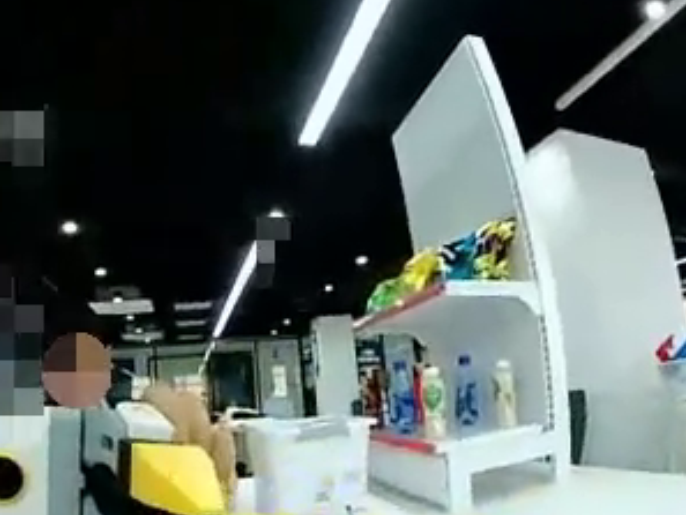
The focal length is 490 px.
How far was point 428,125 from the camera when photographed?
1.792 meters

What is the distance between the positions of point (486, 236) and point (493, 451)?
56.1 centimetres

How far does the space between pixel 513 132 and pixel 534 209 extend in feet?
0.802

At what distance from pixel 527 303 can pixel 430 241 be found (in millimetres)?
654

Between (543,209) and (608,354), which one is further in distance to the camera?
(543,209)

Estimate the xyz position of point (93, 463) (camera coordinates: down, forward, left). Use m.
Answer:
(0.097, 0.196, 0.117)

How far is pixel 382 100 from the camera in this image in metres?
3.174

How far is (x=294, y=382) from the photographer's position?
5.736m

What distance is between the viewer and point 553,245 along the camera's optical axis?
2.961m

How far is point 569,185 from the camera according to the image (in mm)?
2870

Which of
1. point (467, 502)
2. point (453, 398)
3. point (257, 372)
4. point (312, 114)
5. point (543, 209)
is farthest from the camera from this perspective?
point (257, 372)

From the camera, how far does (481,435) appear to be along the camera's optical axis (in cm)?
108.7

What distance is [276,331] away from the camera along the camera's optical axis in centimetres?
586.0

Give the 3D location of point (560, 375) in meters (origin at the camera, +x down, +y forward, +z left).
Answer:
(0.283, 1.185, -0.590)

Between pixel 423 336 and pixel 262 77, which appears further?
pixel 262 77

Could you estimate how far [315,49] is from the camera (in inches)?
103.86

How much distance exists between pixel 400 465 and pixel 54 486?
47.91 inches

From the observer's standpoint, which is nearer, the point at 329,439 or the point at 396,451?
the point at 329,439

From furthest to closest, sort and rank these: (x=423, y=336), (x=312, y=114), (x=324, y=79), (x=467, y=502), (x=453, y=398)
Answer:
(x=312, y=114), (x=324, y=79), (x=423, y=336), (x=453, y=398), (x=467, y=502)

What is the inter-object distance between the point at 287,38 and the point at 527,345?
207.2 centimetres

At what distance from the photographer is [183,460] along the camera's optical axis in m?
0.141

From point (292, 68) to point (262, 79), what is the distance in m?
0.206

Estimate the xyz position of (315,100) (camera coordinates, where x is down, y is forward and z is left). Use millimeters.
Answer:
(-852, 2557, 119)
